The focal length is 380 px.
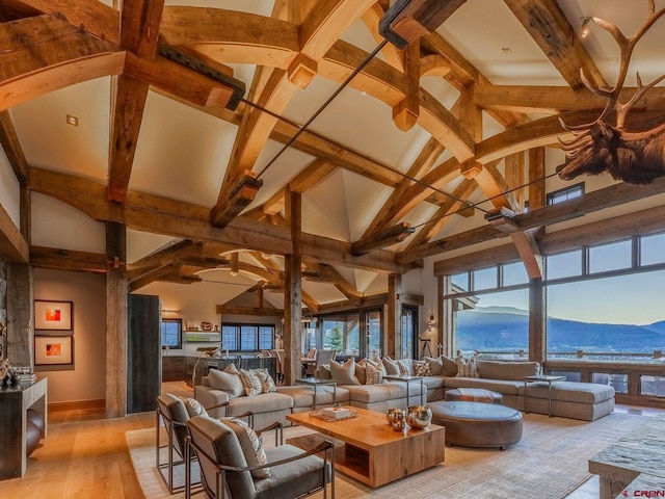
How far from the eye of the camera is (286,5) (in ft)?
12.8

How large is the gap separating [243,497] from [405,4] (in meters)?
2.77

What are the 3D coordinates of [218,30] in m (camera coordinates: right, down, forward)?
(-0.96, -1.85, 3.19)

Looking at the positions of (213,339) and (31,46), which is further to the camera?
(213,339)

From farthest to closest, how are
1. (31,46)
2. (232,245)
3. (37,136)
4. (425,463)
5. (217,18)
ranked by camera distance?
(232,245), (37,136), (425,463), (217,18), (31,46)

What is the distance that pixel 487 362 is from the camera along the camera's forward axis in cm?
779

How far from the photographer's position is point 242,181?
5340 millimetres

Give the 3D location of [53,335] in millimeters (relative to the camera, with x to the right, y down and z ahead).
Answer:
(-4915, 1510, 6652)

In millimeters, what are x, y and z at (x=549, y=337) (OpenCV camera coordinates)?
(5048, 2046, 8797)

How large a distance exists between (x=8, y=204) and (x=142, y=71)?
11.0 feet

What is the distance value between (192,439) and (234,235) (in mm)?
4942

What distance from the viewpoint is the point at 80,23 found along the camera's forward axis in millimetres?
2434

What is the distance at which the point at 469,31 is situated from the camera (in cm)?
476

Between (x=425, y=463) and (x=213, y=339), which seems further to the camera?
(x=213, y=339)

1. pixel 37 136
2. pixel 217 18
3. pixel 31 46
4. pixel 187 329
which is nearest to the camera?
pixel 31 46

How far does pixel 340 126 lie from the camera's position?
655 cm

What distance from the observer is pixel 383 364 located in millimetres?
7523

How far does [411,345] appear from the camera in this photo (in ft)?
38.5

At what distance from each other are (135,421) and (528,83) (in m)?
7.70

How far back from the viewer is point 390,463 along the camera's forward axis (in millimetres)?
3580

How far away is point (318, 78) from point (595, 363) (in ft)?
25.5

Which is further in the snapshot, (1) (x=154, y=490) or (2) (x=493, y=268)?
(2) (x=493, y=268)

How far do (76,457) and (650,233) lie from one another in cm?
992
